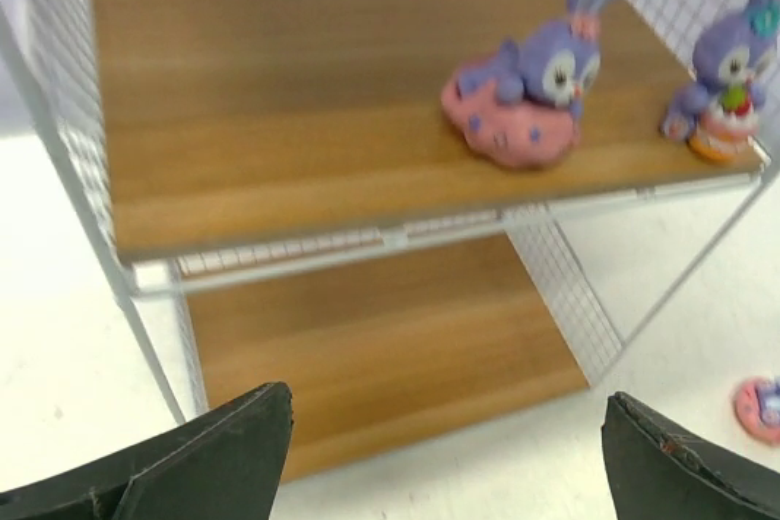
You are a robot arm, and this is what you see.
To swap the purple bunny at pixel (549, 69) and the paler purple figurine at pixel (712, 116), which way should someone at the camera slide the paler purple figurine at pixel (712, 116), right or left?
left
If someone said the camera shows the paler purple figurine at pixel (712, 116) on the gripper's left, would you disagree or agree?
disagree
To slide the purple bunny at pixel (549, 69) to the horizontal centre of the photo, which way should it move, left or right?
left
